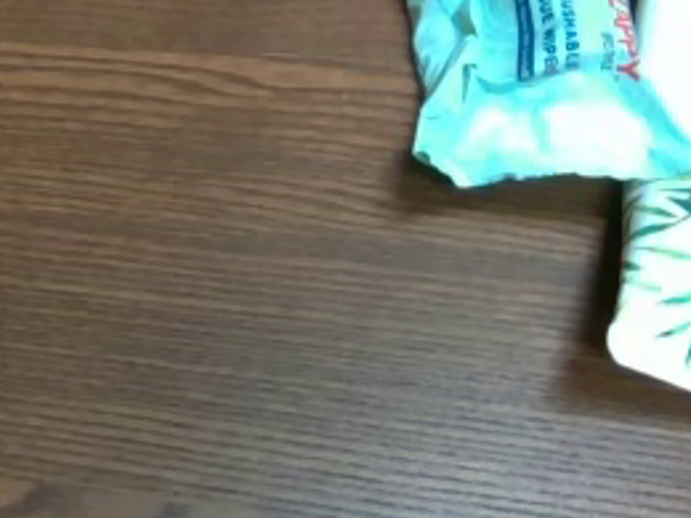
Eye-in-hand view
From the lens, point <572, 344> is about 10.6 inches away.
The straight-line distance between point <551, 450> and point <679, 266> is 2.3 inches.
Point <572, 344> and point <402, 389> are 2.0 inches apart.
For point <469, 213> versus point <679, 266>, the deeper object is point <469, 213>.
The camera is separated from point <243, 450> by 9.6 inches.
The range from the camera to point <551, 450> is 9.9 inches.
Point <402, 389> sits 10.1 inches from the camera.
